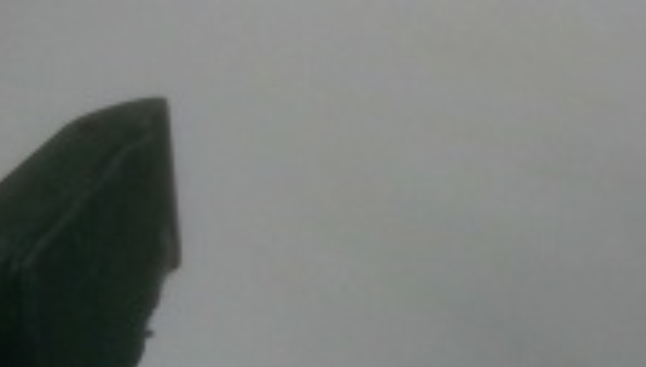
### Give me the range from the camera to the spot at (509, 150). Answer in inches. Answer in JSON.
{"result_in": 9.4}

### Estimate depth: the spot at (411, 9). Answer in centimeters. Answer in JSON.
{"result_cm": 28.4}

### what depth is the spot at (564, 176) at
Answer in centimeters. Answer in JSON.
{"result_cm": 22.9}

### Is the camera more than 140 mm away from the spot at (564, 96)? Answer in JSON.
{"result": true}

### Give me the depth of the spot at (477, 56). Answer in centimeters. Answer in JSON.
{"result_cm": 26.4}

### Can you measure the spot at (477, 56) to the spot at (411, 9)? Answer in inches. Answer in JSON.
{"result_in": 1.4}

